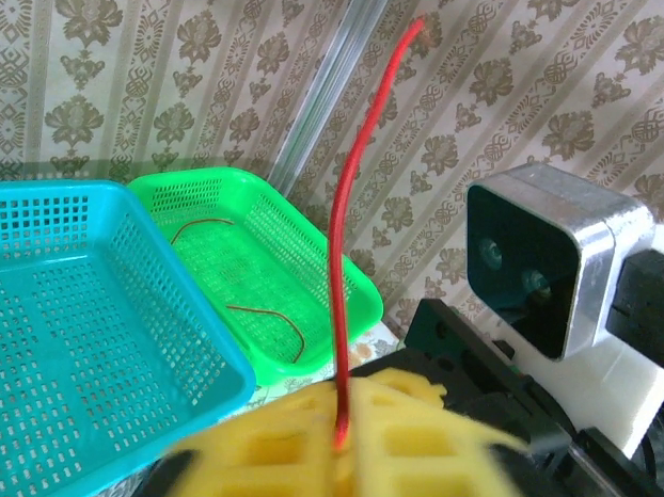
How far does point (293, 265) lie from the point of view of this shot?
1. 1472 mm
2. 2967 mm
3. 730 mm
3.
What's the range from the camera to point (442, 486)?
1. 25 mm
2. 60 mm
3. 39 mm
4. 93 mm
2.
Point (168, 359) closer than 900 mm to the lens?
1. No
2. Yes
2.
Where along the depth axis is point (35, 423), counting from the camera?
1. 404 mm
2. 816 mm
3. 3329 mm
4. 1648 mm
1.
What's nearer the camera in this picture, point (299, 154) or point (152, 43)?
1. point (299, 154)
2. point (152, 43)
2.
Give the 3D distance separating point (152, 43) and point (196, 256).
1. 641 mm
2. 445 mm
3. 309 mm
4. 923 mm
3.
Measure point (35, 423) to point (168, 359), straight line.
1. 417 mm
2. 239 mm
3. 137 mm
3.
